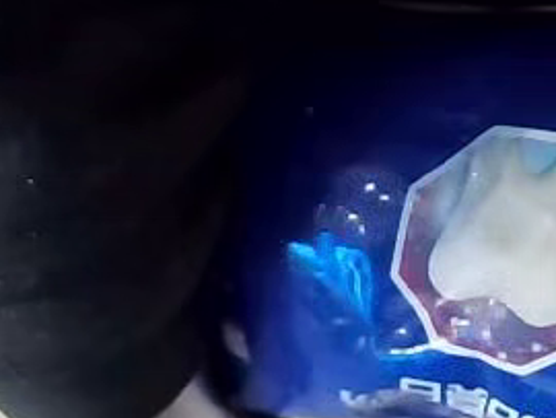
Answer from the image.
- What's the distance to the tube seen at (540, 293) from the camera position?
- 69 millimeters
- From where this photo was taken, how far away is point (87, 200)?
- 63 millimeters
- What's the camera's distance to point (46, 340)?
- 72 millimeters
- Please estimate how far the tube seen at (540, 293) lies from point (439, 307).
- 12 millimeters
- Point (384, 349) is how far from the camera?
- 80 millimeters
